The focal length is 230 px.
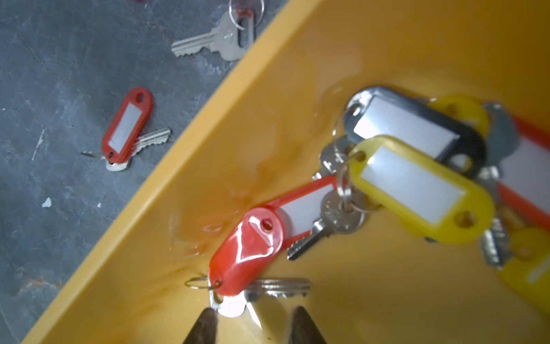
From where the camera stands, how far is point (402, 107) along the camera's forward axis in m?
0.088

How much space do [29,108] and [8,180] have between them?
6.0 cm

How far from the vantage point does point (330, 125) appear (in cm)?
10.1

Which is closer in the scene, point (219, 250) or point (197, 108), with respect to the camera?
point (219, 250)

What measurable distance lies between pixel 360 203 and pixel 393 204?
0.041 feet

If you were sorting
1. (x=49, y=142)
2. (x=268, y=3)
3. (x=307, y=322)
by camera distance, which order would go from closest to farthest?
1. (x=307, y=322)
2. (x=268, y=3)
3. (x=49, y=142)

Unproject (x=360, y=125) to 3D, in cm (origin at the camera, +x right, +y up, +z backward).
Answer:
(3.2, 1.6, -9.3)

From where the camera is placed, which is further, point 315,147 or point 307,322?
point 315,147

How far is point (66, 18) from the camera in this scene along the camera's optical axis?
16.4 centimetres

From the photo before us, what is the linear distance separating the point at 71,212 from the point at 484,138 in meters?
0.228

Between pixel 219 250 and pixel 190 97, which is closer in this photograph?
pixel 219 250

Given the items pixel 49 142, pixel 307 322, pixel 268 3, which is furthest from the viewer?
pixel 49 142

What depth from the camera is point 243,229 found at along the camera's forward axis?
0.101m

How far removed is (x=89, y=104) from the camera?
0.500 feet

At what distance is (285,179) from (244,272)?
0.142 feet

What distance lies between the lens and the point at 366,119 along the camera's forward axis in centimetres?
9.2

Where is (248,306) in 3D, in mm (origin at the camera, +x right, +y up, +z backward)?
(-14, -62, -111)

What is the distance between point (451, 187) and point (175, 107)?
135 millimetres

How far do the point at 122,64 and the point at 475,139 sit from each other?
188 mm

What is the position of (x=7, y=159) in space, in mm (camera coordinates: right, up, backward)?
(-225, 10, -173)

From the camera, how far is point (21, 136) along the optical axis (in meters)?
0.170

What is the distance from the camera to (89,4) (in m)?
0.158

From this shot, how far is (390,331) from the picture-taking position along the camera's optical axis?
3.78 inches
